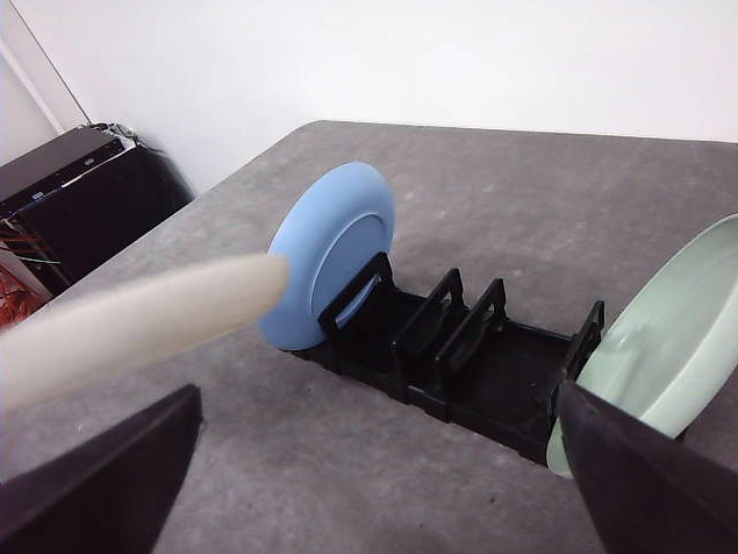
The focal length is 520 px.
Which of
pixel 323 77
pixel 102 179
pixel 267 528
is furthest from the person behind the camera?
pixel 102 179

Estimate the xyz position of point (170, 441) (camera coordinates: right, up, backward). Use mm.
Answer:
(-39, -32, -105)

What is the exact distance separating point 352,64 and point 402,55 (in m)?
0.119

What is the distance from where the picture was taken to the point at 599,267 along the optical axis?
0.536 m

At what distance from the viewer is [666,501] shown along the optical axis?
0.269 ft

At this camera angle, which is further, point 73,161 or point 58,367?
point 73,161

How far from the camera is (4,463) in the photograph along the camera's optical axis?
0.588 metres

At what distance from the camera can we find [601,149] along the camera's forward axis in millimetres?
697

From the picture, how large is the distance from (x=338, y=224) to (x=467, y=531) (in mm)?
258

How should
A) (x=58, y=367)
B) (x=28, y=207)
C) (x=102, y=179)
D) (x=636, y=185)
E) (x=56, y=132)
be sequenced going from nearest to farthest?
(x=58, y=367)
(x=636, y=185)
(x=28, y=207)
(x=102, y=179)
(x=56, y=132)

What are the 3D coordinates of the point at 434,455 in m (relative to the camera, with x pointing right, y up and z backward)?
(0.053, -0.147, -0.432)

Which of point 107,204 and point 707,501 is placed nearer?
point 707,501

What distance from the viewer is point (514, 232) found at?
62.2cm

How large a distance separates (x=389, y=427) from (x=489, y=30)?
570 mm

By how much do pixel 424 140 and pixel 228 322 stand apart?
61.0 cm

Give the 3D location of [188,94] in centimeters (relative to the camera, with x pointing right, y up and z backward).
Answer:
(-46.9, 47.5, -138.5)

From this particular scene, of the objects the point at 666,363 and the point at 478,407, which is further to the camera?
the point at 478,407

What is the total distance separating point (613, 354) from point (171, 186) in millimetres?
1667

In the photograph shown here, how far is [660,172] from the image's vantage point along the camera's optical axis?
2.035 ft

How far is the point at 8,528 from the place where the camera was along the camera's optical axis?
6.9cm

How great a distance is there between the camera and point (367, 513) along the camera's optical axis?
41.2 centimetres

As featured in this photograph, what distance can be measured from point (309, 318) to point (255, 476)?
0.146 meters

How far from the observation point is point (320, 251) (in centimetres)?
44.4
